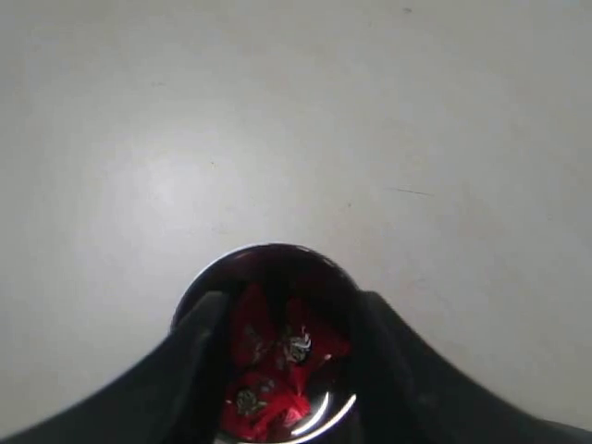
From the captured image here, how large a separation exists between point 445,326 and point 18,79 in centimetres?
33.4

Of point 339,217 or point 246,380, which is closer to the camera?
point 246,380

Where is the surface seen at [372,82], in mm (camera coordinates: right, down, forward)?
(56, -86, 329)

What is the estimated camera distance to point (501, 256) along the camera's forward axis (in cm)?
24.8

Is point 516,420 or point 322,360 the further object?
point 322,360

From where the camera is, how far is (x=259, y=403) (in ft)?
0.552

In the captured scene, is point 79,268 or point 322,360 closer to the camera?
point 322,360

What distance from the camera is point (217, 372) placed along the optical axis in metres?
0.100

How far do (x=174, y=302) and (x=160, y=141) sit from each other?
0.378ft

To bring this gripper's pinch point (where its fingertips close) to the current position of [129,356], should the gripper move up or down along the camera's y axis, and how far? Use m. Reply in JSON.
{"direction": "down", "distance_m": 0.043}

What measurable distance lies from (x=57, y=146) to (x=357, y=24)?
241 millimetres

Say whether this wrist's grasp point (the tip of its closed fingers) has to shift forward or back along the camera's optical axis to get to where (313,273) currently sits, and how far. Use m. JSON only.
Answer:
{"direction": "forward", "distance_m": 0.052}

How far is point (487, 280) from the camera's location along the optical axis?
241mm

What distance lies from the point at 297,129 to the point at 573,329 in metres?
0.192

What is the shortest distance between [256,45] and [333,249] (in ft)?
0.614

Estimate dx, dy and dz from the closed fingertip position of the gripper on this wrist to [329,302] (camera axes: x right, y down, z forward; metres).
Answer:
(0.014, 0.007, 0.058)

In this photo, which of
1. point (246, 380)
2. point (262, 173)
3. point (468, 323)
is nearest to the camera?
point (246, 380)

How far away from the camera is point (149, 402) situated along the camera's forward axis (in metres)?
0.068

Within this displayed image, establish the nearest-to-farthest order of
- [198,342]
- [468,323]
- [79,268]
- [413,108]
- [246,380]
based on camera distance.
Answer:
[198,342], [246,380], [468,323], [79,268], [413,108]

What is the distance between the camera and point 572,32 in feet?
1.156

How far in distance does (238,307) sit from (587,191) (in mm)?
220

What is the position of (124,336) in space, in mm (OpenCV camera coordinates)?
(-85, 67, 229)

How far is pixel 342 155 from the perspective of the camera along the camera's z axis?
29.1 centimetres

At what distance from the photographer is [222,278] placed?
16.9cm

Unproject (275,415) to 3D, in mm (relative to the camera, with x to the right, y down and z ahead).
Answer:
(-7, 77, 165)

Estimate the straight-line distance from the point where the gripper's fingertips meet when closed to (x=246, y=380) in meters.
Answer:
0.065

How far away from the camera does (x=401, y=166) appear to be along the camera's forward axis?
0.935 ft
